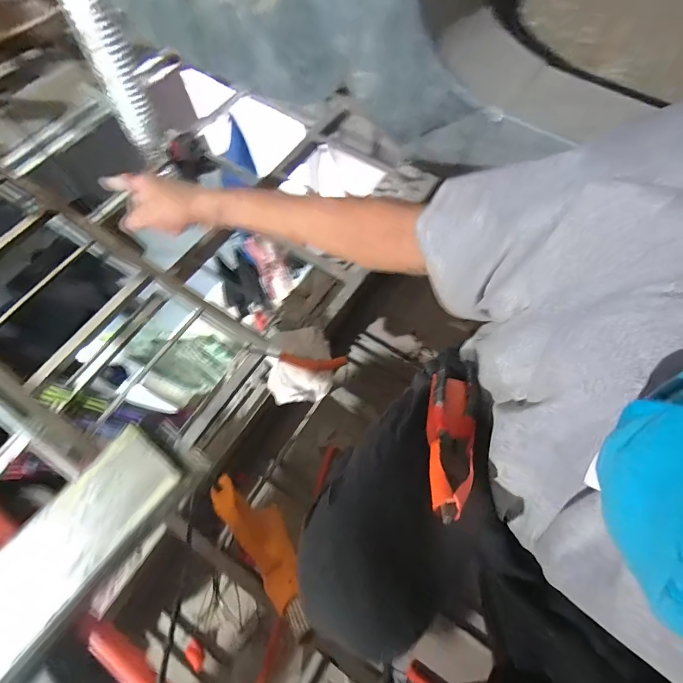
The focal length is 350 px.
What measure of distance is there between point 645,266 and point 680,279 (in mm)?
14

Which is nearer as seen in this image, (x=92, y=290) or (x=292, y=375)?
(x=292, y=375)

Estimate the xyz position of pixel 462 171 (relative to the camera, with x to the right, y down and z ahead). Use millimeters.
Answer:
(226, -316, 644)

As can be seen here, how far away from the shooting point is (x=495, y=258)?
265 mm

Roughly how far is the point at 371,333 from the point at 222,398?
55.2 cm

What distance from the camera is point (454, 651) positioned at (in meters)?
0.852

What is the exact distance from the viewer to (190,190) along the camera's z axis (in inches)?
15.94

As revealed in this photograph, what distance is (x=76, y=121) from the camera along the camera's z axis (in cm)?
169.5

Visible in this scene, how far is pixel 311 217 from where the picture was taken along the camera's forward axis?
401 millimetres

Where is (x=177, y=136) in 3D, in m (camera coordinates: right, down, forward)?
(-0.685, -0.857, 1.447)

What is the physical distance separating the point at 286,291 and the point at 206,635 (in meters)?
1.406

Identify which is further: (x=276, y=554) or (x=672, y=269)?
(x=276, y=554)

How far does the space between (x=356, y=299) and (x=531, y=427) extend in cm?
90.9

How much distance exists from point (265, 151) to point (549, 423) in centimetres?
210.6

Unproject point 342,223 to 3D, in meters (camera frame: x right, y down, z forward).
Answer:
(0.002, -0.136, 0.399)

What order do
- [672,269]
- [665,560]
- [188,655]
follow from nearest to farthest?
[665,560] < [672,269] < [188,655]

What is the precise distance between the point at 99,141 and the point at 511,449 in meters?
2.121

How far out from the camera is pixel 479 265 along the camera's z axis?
0.284 metres

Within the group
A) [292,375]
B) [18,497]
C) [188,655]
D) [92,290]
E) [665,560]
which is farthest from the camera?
[18,497]

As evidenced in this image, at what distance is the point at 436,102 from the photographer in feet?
1.827

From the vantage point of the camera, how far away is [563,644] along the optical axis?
0.354 m

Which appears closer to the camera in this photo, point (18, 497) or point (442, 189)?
point (442, 189)

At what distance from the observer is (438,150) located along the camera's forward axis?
2.044 feet
